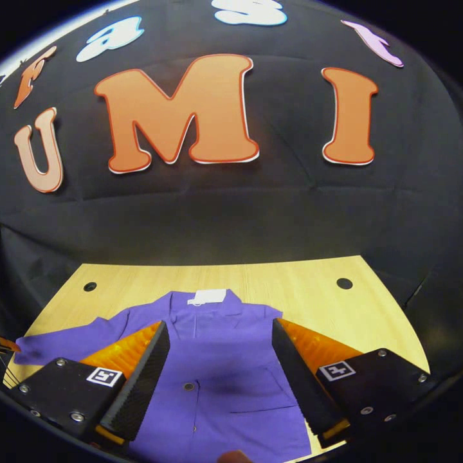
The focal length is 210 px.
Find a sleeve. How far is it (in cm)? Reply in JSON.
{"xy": [76, 341], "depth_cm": 37.3}
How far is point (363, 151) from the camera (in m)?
0.368
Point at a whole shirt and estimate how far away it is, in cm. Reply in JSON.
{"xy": [218, 360], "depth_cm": 34.5}
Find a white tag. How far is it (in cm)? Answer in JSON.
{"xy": [206, 296], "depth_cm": 53.4}
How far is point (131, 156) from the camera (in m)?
0.422
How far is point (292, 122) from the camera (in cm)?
35.2
